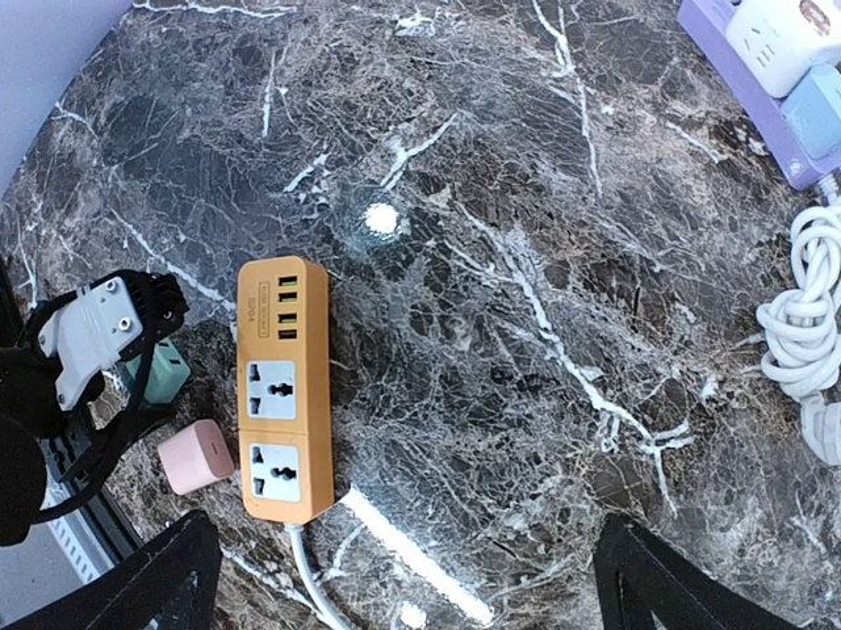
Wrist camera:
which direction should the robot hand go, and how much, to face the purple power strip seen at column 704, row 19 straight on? 20.0 cm to the right and 17.8 cm up
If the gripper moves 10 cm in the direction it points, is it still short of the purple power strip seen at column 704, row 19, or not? yes
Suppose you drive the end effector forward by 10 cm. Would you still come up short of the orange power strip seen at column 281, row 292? yes
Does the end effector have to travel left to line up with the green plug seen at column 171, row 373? yes
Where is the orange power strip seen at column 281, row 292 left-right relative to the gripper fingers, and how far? 7.5 cm to the left
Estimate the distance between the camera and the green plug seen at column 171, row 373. about 28.8 cm
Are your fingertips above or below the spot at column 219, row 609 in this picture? above
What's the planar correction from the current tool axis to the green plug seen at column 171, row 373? 16.9 cm to the left and 7.3 cm down
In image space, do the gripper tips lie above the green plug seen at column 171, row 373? no
